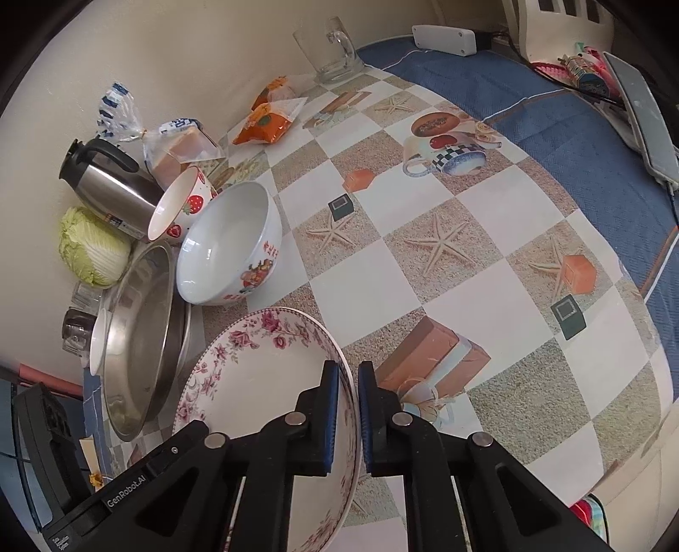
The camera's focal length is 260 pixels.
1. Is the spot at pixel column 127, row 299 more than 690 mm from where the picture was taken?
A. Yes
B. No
B. No
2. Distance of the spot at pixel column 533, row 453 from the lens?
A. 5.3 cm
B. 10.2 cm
B. 10.2 cm
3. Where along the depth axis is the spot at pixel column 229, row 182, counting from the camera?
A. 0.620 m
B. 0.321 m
B. 0.321 m
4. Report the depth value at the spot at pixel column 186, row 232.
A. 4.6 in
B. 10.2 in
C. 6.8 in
B. 10.2 in
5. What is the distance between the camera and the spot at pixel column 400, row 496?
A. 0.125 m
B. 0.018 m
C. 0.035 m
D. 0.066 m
A. 0.125 m
